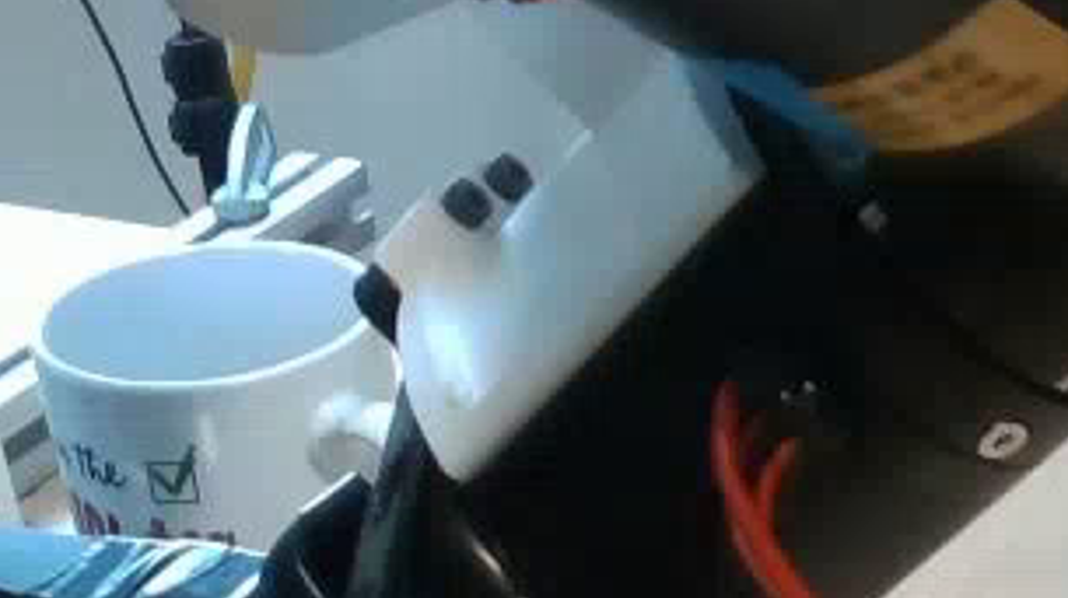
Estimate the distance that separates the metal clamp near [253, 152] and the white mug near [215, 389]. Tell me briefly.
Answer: Just about 27.3 cm.
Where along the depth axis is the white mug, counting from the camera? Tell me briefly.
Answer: It's about 47.0 cm away.
